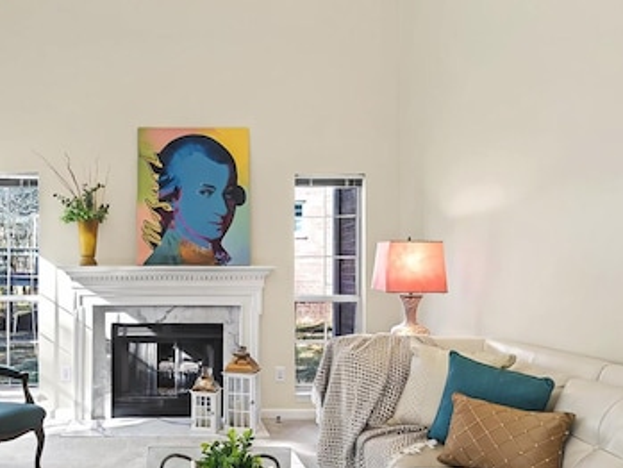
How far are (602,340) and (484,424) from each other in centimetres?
84

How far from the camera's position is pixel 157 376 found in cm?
474

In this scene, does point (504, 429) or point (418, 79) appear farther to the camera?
point (418, 79)

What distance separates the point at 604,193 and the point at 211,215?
9.20 ft

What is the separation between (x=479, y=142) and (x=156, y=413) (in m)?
3.15

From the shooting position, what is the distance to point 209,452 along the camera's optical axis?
6.88 feet

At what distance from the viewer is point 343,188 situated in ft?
17.2

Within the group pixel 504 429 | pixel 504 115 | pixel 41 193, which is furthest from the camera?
pixel 41 193

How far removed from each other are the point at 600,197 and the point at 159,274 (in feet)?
9.79

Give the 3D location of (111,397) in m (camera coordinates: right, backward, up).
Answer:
(-1.64, -4.61, -1.34)

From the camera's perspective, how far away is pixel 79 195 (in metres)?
4.65

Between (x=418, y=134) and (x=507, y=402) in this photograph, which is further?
(x=418, y=134)

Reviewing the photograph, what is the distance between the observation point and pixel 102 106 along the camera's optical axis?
15.6ft

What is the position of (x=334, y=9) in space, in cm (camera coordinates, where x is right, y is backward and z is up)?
(16, -515, 184)

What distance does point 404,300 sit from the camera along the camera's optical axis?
13.6 feet

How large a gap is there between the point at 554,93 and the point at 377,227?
6.71 feet

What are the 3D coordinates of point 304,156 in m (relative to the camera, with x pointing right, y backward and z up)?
(-0.09, -5.05, 0.64)

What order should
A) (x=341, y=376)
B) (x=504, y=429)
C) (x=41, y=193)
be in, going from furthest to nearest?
(x=41, y=193), (x=341, y=376), (x=504, y=429)

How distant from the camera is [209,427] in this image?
4462mm

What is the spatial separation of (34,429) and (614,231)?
3199 mm

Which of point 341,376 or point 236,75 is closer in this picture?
point 341,376

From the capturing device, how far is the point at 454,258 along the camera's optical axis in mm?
4333

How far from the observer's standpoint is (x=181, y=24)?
489 cm
